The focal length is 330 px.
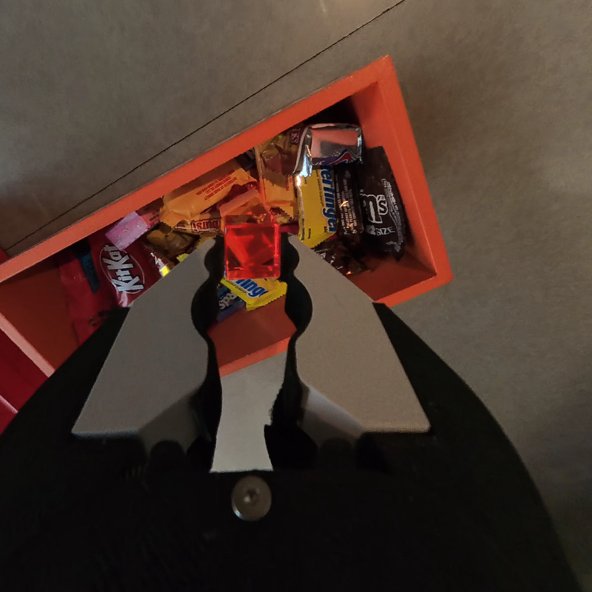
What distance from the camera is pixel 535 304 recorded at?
35.2 centimetres

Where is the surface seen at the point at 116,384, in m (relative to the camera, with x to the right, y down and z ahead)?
(-0.040, 0.019, 0.070)

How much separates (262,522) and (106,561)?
21 mm

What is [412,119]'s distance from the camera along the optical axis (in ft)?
0.829

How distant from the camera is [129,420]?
0.064m

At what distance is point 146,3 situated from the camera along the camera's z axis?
0.191m

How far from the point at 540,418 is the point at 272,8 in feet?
1.617

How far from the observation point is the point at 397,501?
0.055 m

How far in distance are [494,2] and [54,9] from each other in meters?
0.293

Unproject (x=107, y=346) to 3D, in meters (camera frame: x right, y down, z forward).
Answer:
(-0.047, 0.012, 0.078)

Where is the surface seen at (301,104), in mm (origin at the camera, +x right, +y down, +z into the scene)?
(1, -89, 146)

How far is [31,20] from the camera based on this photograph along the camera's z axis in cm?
18.4

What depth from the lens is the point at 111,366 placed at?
7.3cm

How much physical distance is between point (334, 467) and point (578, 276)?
0.381 m

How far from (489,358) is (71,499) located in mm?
400

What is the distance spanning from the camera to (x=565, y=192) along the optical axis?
29.9 centimetres

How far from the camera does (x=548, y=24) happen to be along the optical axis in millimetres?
236
